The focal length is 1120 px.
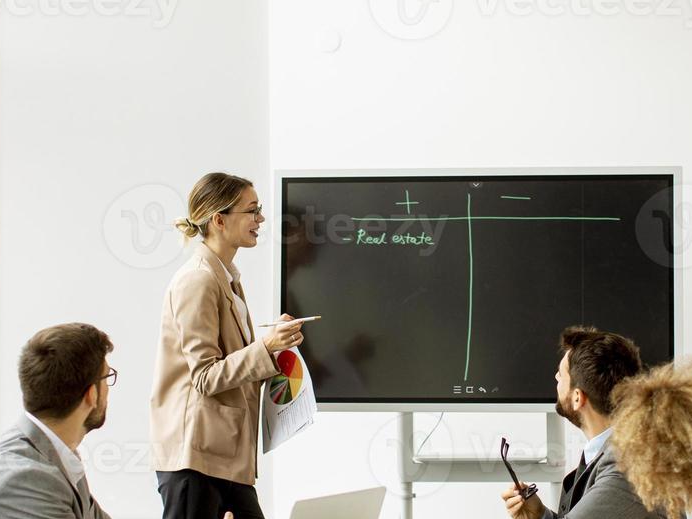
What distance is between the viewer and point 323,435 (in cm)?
421

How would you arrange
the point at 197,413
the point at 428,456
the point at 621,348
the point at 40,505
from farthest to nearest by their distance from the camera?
the point at 428,456, the point at 197,413, the point at 621,348, the point at 40,505

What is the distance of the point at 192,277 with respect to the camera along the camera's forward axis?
341 cm

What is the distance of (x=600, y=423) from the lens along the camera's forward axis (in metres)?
2.87

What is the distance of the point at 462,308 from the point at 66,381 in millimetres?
1540

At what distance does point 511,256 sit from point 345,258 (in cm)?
56

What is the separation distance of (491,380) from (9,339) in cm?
203

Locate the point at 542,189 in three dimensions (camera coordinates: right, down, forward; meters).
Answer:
(0.66, -0.24, 3.70)

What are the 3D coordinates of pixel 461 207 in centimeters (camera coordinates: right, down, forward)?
(39, -18, 374)

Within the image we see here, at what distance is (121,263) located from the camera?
180 inches

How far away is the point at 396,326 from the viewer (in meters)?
3.74

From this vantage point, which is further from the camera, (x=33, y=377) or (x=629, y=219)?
(x=629, y=219)

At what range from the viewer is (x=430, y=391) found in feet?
12.2

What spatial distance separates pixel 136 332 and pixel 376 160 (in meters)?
1.19

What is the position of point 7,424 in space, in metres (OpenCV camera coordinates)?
(-1.31, 0.64, 4.55)

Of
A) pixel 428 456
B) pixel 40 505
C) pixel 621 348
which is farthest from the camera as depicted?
pixel 428 456

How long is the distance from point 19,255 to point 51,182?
0.32m

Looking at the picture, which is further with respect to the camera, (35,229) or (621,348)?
(35,229)

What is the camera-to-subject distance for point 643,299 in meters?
3.63

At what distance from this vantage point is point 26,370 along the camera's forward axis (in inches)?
101

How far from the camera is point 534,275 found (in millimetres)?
3687

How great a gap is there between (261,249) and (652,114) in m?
1.60

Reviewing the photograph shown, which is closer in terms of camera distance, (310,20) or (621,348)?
(621,348)
